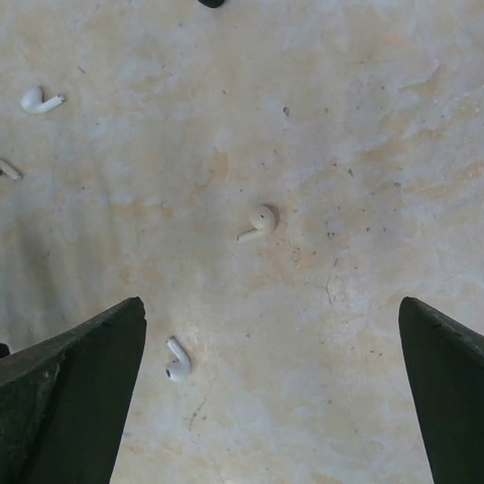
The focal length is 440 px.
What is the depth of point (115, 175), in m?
0.319
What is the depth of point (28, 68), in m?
0.324
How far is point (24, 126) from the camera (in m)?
0.334
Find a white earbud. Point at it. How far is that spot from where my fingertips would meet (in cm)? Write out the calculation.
Where the fingertips would meet: at (271, 305), depth ≈ 14.9 cm
White earbud: at (32, 103), depth ≈ 31.7 cm
Forward = object depth - fingertip depth = 31.7 - 14.9 = 16.8 cm
Right of the fingertips ≈ -18.0 cm
Down from the fingertips ≈ -12.4 cm
Total distance = √(forward² + right² + down²) = √(16.8² + (-18.0)² + (-12.4)²) = 27.6 cm
